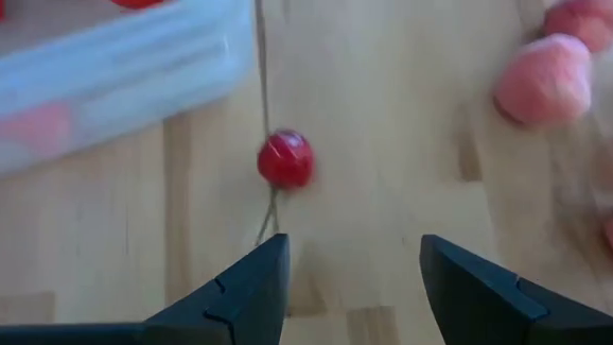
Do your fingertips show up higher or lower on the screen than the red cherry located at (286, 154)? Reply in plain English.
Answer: The fingertips are lower in the picture.
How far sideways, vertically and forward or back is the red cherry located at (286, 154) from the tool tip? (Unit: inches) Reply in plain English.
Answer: I'd say 1.0 inches left, 0.9 inches up and 1.0 inches forward.
